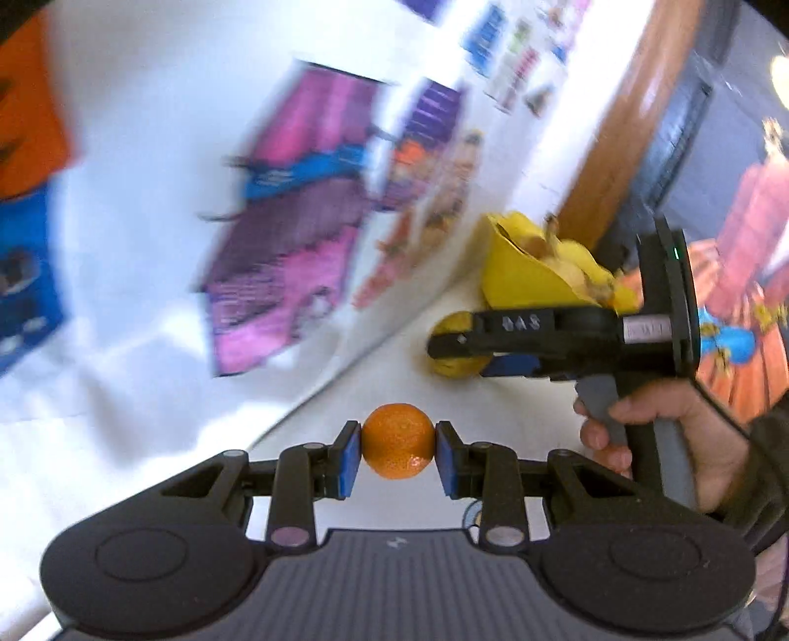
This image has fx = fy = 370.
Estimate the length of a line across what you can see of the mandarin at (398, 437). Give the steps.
Actual size: about 3.1 cm
Endpoints: (398, 403), (398, 480)
Size in the image = 480 - 403 = 77 px
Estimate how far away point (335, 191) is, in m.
0.111
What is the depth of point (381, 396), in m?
0.244
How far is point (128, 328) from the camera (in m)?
0.070
